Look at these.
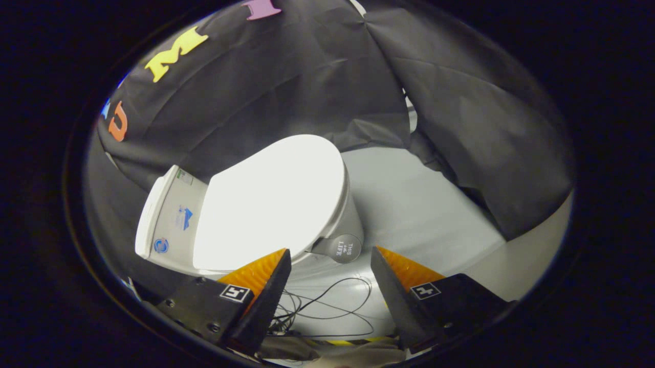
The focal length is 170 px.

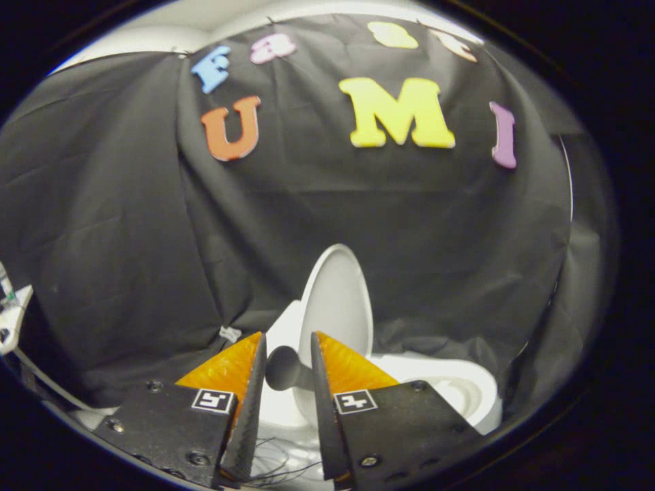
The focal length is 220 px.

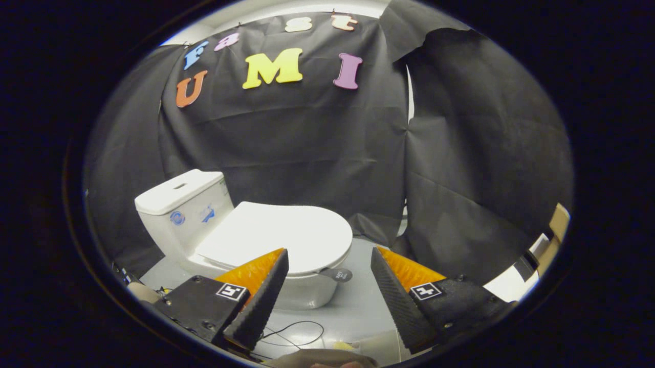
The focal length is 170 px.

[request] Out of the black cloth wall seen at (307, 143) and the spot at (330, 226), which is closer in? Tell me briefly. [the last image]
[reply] Closer: the spot at (330, 226)
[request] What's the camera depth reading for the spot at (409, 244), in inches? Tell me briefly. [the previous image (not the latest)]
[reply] Roughly 35.7 inches from the viewpoint.
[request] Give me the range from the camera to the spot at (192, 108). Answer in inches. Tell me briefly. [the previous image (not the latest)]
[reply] Around 30.2 inches.
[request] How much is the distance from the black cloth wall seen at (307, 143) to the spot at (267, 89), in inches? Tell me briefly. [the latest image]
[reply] Just about 20.3 inches.
